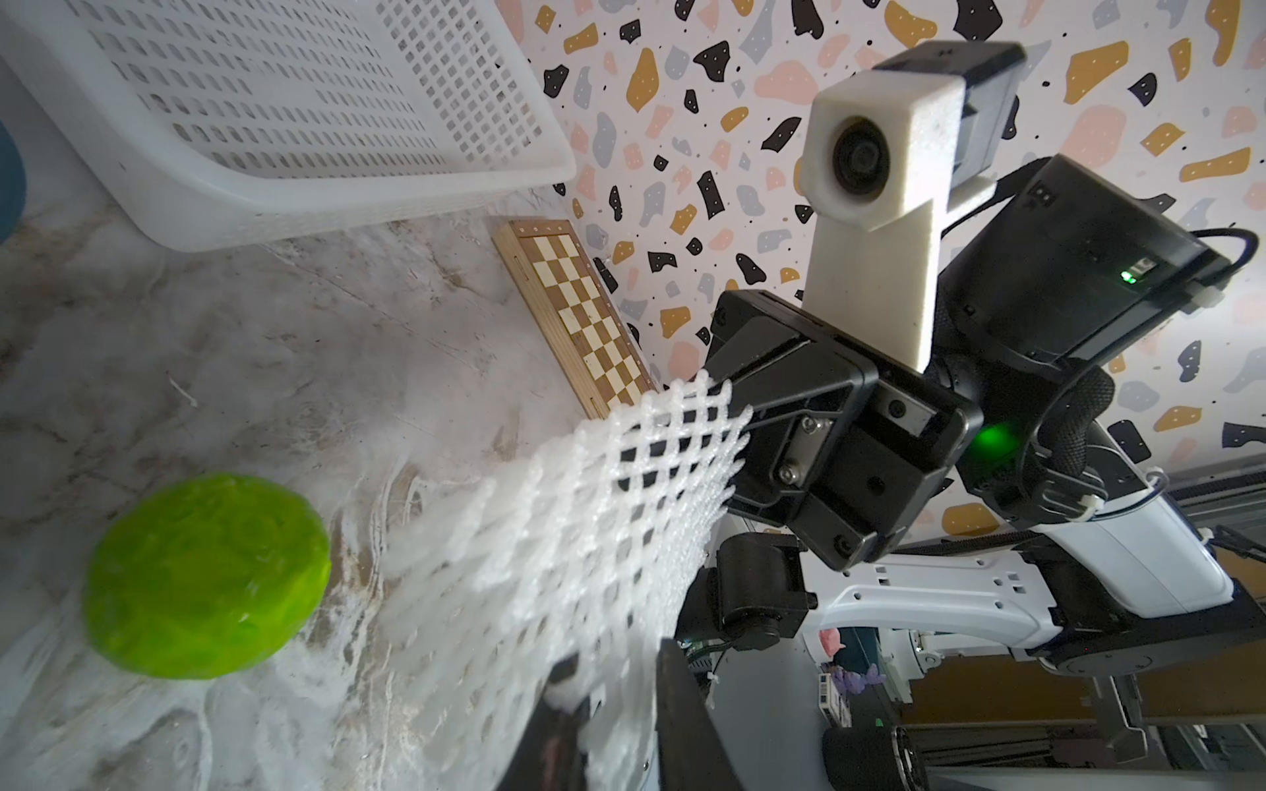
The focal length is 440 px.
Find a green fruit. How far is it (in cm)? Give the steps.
Position in the image: (208, 572)
Opposite edges: (178, 483), (233, 671)
Span in the image = sqrt((233 - 178)^2 + (671 - 483)^2) = 196 px
Physical span: about 7.1 cm
Depth = focal length * physical span / span in the image = 440 * 7.1 / 196 = 15.9 cm
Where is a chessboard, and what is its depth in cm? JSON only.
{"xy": [538, 245], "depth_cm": 46.1}
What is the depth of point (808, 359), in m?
0.148
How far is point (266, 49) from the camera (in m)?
0.311
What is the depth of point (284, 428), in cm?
24.5
